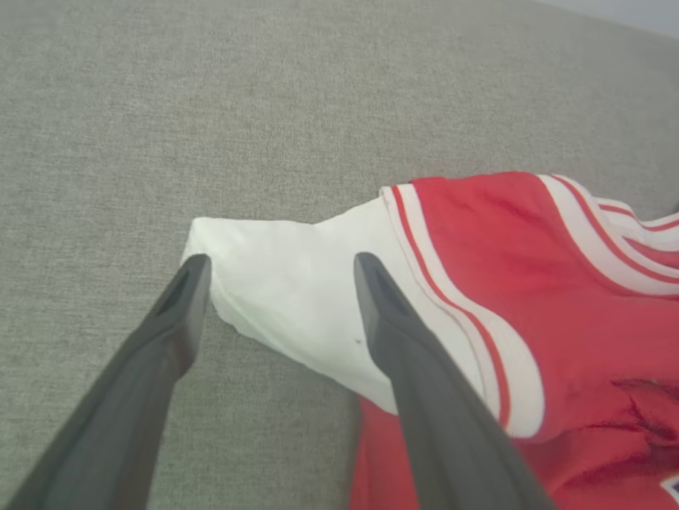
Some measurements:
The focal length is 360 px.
the white sleeve @ [284, 303]-to-point [111, 118] depth gap = 0.030 meters
depth separation point [281, 243] to point [647, 277] = 0.046 meters
measured distance the white sleeve @ [284, 303] to point [647, 277] = 0.192 meters
sensor-to-point [262, 487] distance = 0.142 meters
